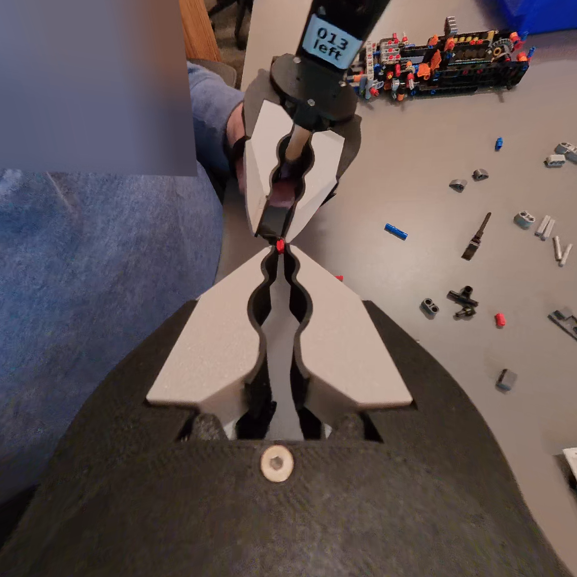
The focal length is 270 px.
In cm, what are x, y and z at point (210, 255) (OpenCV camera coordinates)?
(-8.3, -3.7, 28.8)

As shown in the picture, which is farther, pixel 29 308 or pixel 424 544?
pixel 29 308

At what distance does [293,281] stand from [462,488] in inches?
2.77

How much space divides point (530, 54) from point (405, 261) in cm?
30.7

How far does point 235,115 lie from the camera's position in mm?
269

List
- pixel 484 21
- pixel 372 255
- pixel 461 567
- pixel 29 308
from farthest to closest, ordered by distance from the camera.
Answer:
1. pixel 484 21
2. pixel 372 255
3. pixel 29 308
4. pixel 461 567

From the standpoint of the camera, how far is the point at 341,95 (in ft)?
0.691

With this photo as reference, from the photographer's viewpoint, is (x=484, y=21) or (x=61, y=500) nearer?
(x=61, y=500)

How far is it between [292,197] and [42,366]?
22.0 cm

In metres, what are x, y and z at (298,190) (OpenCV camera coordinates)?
(0.007, -0.069, 0.187)

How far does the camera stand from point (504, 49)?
0.330 m

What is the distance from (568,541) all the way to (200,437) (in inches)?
10.77

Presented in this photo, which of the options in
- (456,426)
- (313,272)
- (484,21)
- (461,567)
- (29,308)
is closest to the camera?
(461,567)

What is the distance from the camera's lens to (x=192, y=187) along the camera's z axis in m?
0.273

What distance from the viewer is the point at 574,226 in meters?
0.266

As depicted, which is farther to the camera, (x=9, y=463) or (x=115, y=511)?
(x=9, y=463)

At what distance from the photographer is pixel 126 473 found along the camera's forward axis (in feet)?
0.161

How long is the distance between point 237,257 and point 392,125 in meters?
0.258

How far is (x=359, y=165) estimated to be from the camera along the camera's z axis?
323 millimetres

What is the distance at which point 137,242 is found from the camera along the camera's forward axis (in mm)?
205

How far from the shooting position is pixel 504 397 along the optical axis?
0.736ft

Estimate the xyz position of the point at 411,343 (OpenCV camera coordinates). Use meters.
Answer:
(0.035, 0.015, 0.081)

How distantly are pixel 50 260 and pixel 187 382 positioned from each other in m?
0.144
